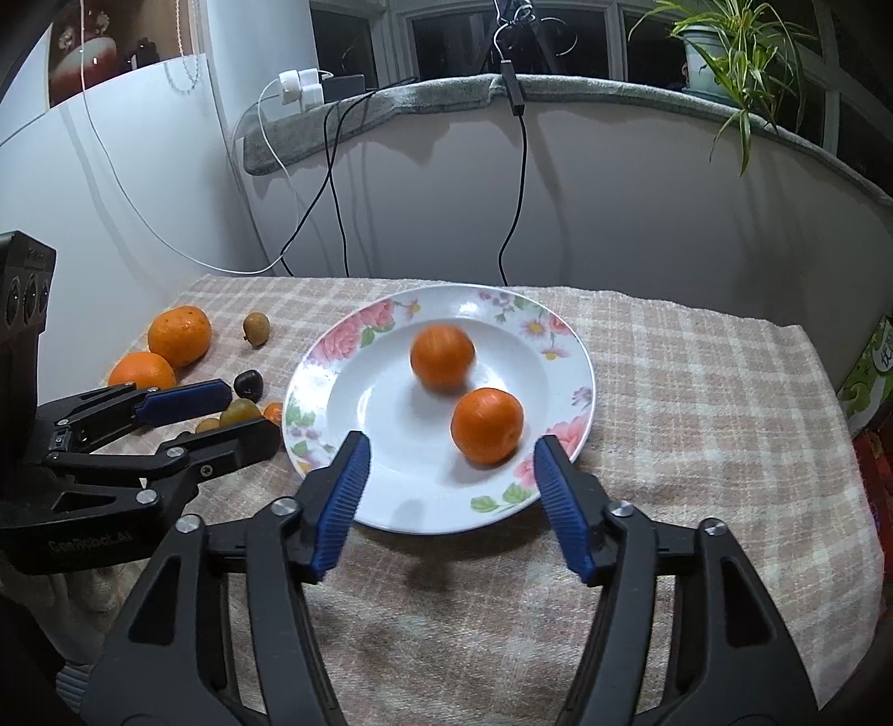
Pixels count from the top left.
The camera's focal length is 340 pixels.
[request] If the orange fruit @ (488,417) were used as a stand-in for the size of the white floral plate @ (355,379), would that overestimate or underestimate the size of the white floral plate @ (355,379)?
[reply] Underestimate
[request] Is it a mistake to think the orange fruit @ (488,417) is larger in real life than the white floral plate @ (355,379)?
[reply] Yes
